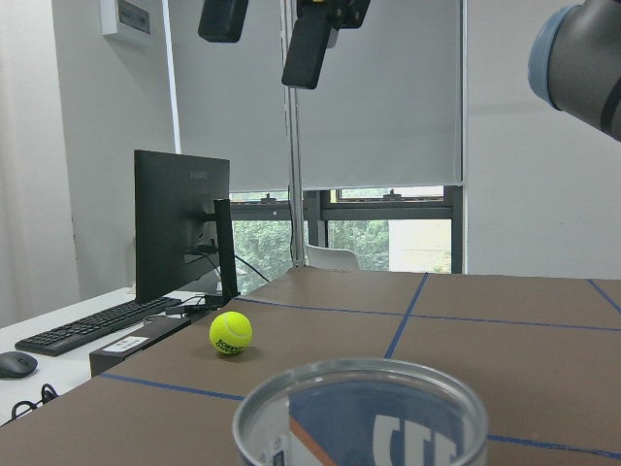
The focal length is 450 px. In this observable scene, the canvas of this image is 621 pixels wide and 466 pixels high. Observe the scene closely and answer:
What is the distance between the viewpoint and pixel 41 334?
3.642 feet

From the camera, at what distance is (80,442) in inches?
19.69

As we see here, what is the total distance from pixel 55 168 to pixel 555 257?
2407 mm

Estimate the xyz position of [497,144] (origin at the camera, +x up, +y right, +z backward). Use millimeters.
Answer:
(444, 912, -2200)

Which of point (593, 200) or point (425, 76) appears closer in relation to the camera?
point (593, 200)

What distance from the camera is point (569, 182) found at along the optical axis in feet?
6.926

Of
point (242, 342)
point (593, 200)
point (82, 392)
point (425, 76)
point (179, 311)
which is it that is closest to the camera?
point (82, 392)

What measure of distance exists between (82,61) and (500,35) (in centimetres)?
200.2

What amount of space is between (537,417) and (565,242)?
1.895 meters

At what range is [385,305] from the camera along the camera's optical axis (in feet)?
3.190

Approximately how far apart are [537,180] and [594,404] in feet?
6.028

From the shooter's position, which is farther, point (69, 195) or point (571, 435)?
point (69, 195)

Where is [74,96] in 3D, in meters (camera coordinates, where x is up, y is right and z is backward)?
(0.653, -1.115, -2.121)

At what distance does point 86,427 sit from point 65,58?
2.060 metres

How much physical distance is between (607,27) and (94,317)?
127.5 cm

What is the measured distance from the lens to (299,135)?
1.359 metres

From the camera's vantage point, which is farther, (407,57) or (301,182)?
(407,57)

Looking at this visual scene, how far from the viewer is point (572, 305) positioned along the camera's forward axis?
931 millimetres

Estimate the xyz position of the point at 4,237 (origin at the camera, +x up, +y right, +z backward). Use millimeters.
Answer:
(-12, -1500, -2199)

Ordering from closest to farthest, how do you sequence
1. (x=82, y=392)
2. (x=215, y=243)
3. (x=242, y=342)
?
(x=82, y=392), (x=242, y=342), (x=215, y=243)

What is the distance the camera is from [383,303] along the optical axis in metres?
0.989

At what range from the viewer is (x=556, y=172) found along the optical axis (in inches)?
83.61

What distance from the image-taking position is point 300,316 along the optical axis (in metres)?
0.916
